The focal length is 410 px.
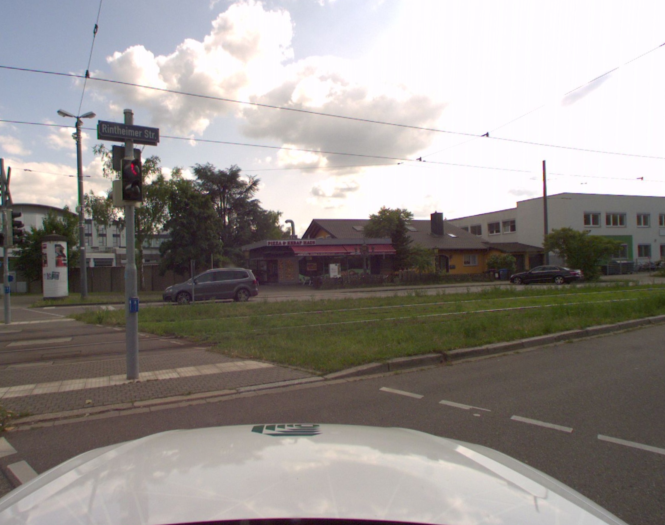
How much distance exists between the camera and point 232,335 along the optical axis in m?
8.85

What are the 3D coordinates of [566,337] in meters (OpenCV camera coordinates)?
(4.31, 1.40, 8.40)

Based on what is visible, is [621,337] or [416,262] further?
[416,262]

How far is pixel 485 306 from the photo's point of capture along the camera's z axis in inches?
595

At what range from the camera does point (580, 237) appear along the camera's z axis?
3823cm

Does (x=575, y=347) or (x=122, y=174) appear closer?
(x=122, y=174)

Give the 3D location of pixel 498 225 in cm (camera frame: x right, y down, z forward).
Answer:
(2188, -496, 5947)

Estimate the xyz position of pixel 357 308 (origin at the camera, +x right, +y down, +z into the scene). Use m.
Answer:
(0.82, 1.63, 15.08)

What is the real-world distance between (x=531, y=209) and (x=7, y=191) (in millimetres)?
54899

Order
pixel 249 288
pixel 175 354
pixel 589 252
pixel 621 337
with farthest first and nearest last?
pixel 589 252
pixel 249 288
pixel 621 337
pixel 175 354

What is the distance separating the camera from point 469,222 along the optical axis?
64.0 meters

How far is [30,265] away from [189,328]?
32.2 metres

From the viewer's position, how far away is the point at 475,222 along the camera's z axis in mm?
62882

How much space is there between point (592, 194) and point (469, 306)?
149ft

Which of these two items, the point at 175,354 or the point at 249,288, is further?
the point at 249,288

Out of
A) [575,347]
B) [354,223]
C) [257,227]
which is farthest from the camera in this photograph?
[257,227]

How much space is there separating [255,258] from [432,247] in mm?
18491

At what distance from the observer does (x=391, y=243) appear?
3912cm

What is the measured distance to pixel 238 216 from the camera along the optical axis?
2274 inches

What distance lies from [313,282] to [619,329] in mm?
28672

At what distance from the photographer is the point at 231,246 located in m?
59.9

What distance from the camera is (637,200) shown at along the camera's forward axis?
5561 cm

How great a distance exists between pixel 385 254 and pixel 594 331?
1368 inches
